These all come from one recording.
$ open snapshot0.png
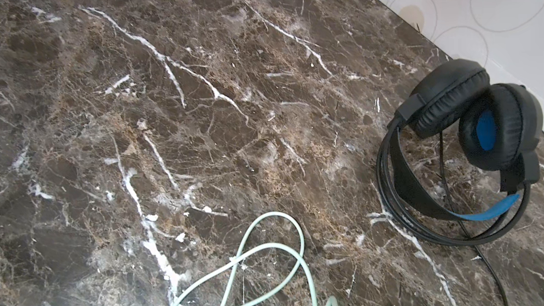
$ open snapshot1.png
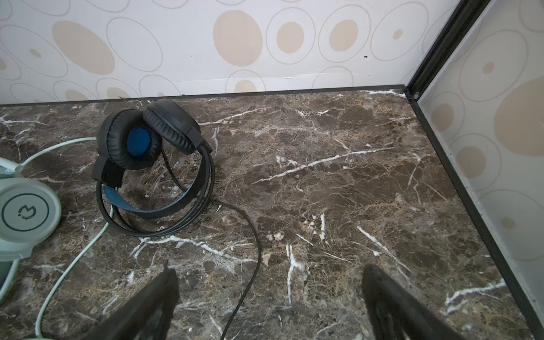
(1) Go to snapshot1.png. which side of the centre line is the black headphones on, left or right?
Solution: Left.
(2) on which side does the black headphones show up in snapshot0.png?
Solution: Right.
